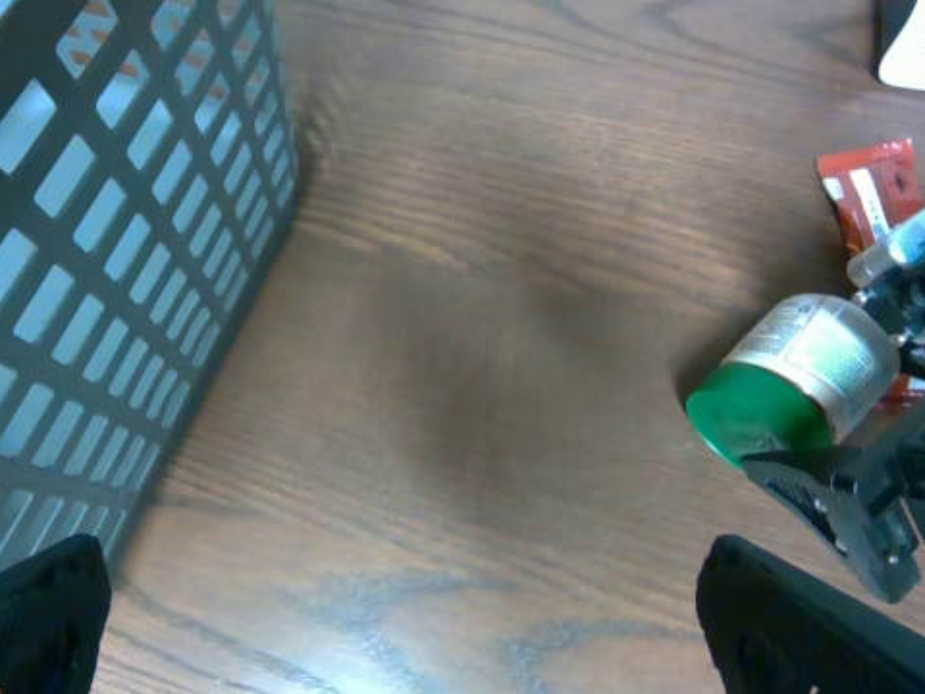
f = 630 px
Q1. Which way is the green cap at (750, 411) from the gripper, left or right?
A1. Right

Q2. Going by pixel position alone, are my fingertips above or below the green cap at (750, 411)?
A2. Below

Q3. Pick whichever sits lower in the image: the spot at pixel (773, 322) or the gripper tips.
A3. The gripper tips

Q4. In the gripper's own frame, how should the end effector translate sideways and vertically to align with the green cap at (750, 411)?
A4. 171 mm to the right, 88 mm down

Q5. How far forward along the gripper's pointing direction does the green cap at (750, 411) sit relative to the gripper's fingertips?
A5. ~187 mm

